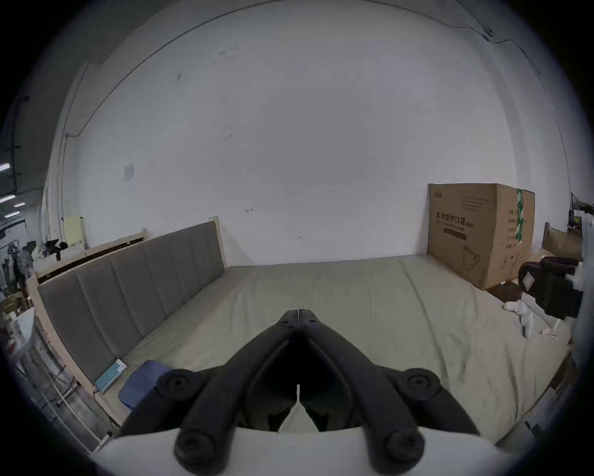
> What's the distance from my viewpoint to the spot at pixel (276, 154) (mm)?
1044 mm
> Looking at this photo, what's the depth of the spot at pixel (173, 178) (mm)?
1161 mm
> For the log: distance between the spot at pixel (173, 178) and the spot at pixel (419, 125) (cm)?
190.7 cm
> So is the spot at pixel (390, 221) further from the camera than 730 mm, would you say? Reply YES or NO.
YES
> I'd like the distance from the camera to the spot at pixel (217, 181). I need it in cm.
112.9 cm
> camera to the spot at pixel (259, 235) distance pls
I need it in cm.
118.6 cm
